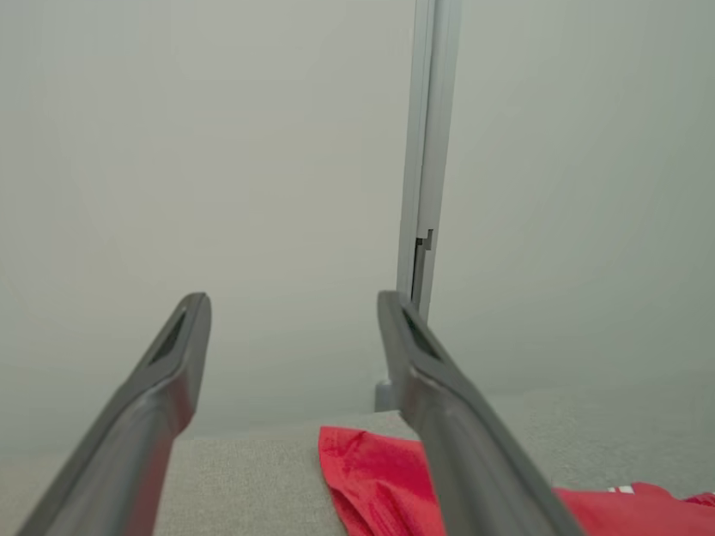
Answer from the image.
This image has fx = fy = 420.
Query: What is the depth value of the garment at pixel (x=372, y=485)?
A. 323 mm
B. 575 mm
Result: A
Query: What's the depth to the spot at pixel (x=628, y=339)?
A. 497 mm
B. 898 mm
C. 275 mm
Result: B
Query: Let me know the depth of the spot at pixel (x=160, y=19).
A. 468 mm
B. 98 mm
C. 214 mm
Result: A
Query: Calculate the distance from the spot at pixel (x=562, y=135) to the garment at pixel (x=372, y=485).
A. 374 mm
B. 621 mm
Result: B
Query: What's the depth to the spot at pixel (x=562, y=135)?
A. 1025 mm
B. 487 mm
C. 706 mm
Result: C
Query: Checking: how far is the spot at pixel (x=160, y=19) from the spot at pixel (x=123, y=324)?
A. 220 mm
B. 407 mm
C. 118 mm
Result: B
Query: Would the spot at pixel (x=430, y=130) be farther from the viewpoint than the spot at pixel (x=174, y=232)?
A. No
B. Yes
Result: B
Query: which is deeper the spot at pixel (x=123, y=324) or the spot at pixel (x=660, y=15)
A. the spot at pixel (x=660, y=15)
B. the spot at pixel (x=123, y=324)
Result: A
